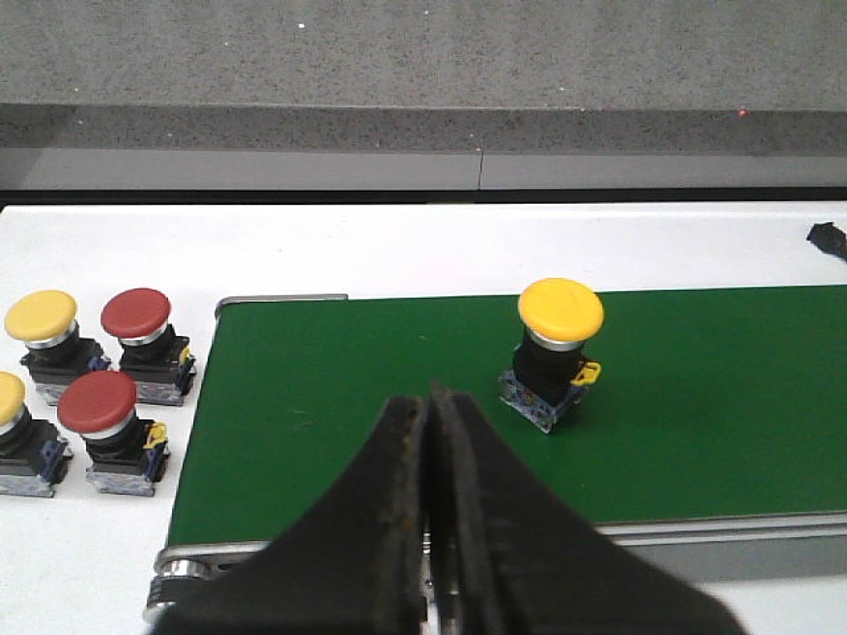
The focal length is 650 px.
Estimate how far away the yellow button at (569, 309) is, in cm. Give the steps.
True size: about 3.8 cm
Edges: (519, 309), (602, 309)
Size in pixels = 602 - 519 = 83 px
Depth = focal length * true size / size in pixels = 650 * 3.8 / 83 = 29.8 cm
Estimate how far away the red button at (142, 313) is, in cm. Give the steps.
True size: about 3.7 cm
Edges: (102, 313), (168, 313)
Size in pixels = 168 - 102 = 66 px
Depth = focal length * true size / size in pixels = 650 * 3.7 / 66 = 36.4 cm
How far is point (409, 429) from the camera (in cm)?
10.2
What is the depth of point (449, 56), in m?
0.58
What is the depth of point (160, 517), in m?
0.36
